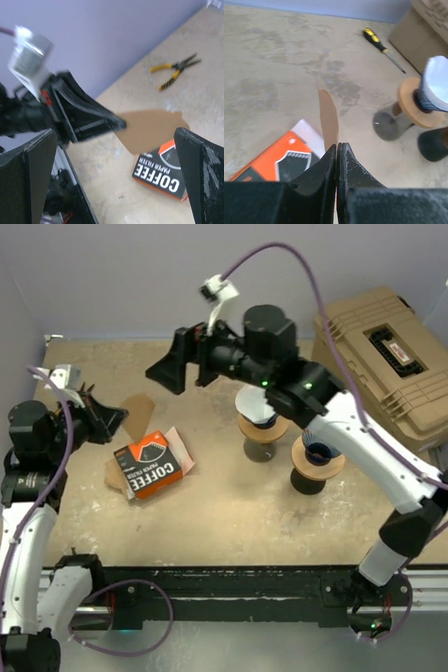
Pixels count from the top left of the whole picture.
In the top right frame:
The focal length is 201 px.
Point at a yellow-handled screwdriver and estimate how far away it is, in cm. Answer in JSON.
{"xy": [381, 46], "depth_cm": 66.4}
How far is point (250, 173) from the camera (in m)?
0.32
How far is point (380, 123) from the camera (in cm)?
51.4
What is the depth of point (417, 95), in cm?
40.5
